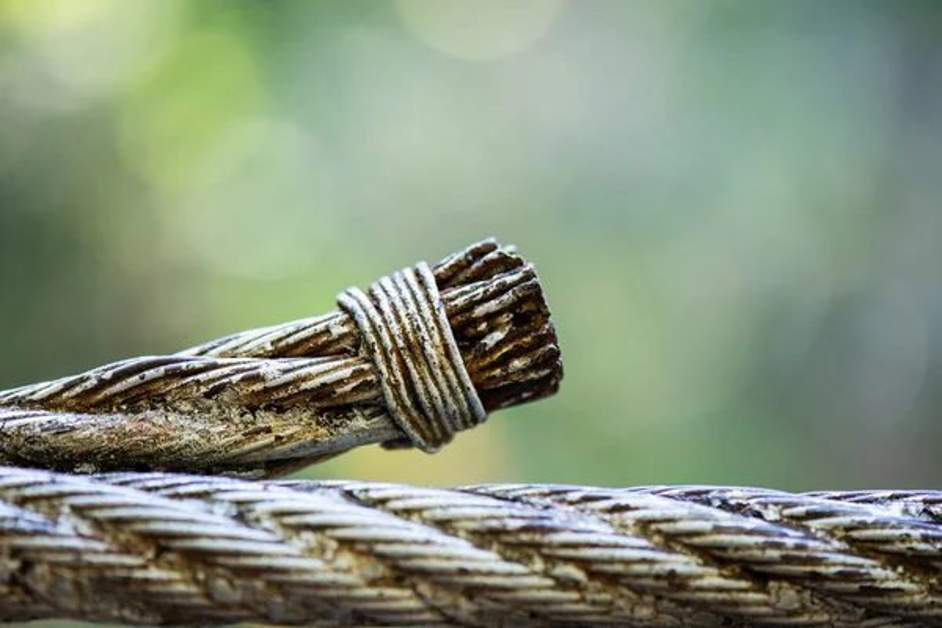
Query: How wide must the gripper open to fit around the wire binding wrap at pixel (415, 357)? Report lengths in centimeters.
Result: 1.0 cm
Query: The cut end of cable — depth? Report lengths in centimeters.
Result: 16.5 cm
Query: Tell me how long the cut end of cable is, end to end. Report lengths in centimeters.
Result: 2.0 cm
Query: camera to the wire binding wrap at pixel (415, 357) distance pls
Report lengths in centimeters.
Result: 16.3 cm
